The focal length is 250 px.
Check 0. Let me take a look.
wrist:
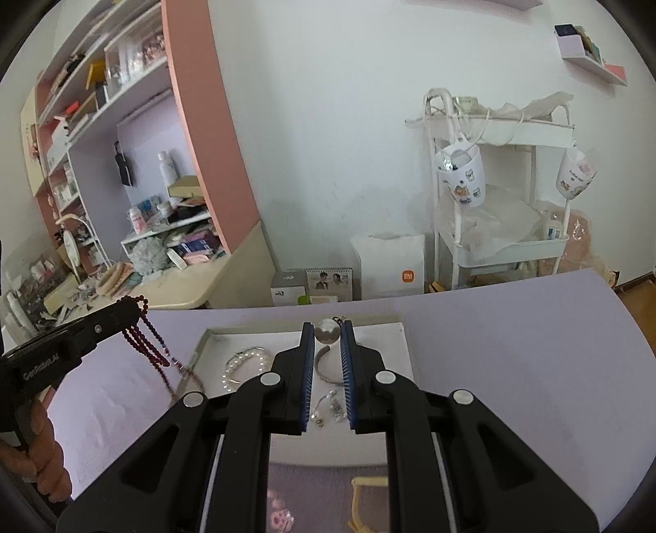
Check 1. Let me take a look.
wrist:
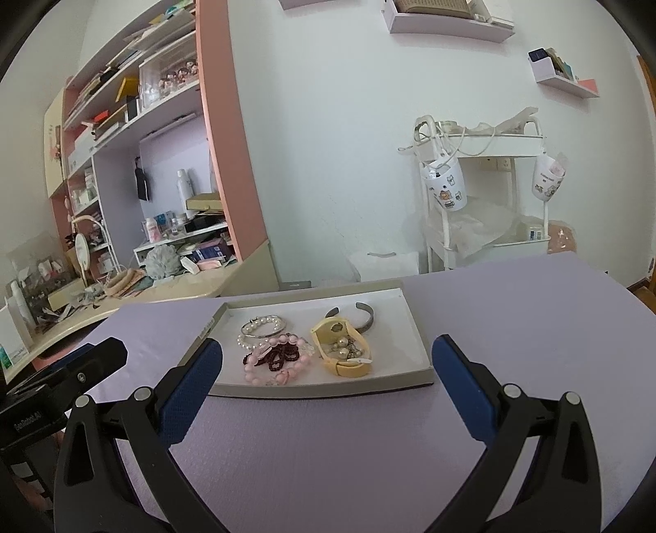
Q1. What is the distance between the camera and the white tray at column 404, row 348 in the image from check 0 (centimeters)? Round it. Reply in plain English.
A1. Its depth is about 28 centimeters.

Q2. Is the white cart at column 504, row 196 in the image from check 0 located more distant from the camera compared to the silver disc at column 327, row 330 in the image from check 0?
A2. Yes.

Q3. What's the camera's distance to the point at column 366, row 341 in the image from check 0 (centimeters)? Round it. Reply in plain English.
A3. 31 centimeters from the camera.

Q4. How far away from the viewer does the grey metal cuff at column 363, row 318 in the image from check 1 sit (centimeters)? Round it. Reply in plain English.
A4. It's roughly 34 centimeters from the lens.

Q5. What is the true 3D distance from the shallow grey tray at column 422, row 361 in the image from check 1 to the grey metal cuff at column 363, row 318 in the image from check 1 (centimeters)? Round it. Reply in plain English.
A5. Around 11 centimeters, point to point.

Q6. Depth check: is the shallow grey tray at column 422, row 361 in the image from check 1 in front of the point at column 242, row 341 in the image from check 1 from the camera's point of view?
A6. Yes.

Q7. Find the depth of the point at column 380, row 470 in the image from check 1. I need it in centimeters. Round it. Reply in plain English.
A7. Looks like 14 centimeters.

